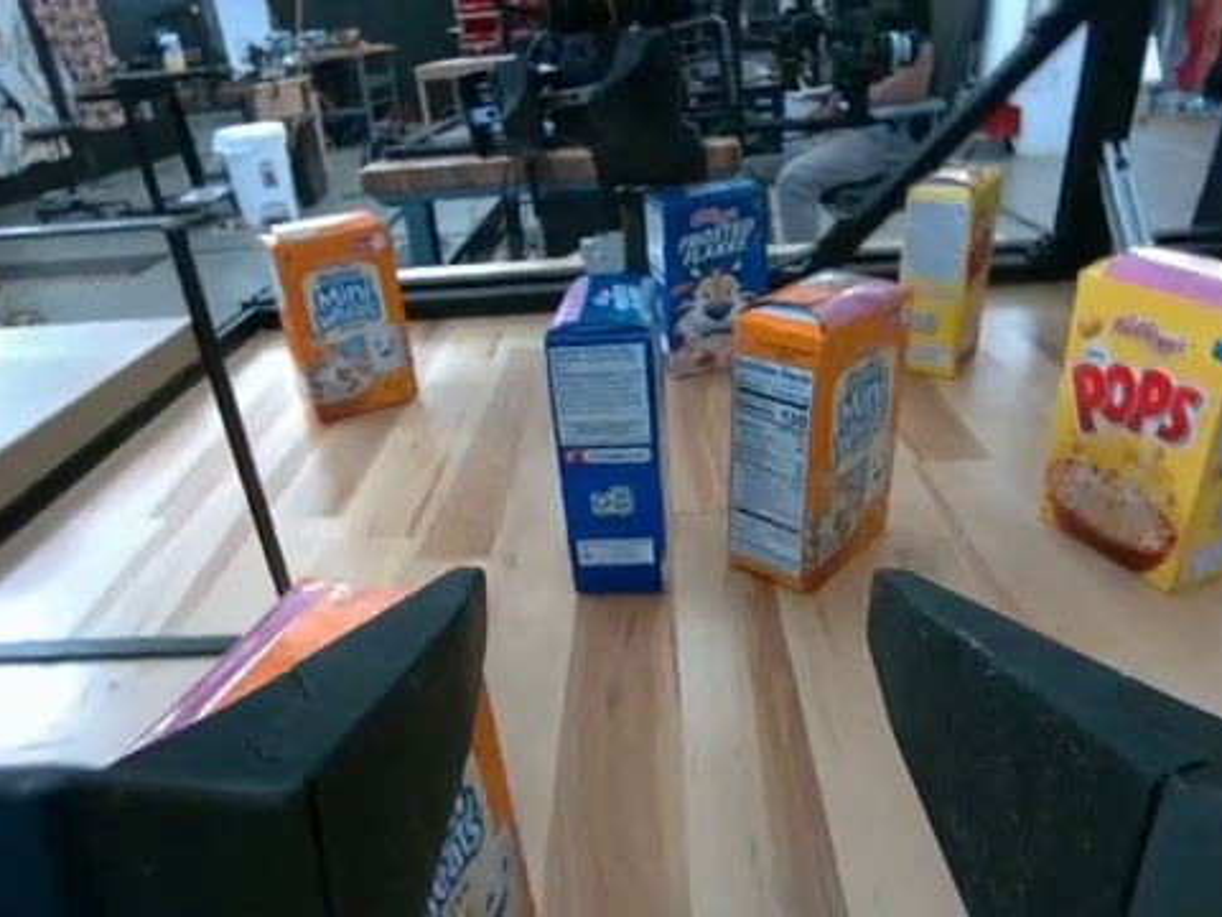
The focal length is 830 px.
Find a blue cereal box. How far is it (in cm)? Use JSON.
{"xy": [604, 355], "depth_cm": 31.6}
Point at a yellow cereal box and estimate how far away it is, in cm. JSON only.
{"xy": [1200, 329], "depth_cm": 30.1}
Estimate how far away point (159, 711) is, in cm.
32.7
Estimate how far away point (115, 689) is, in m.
0.34
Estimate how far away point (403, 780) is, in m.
0.08
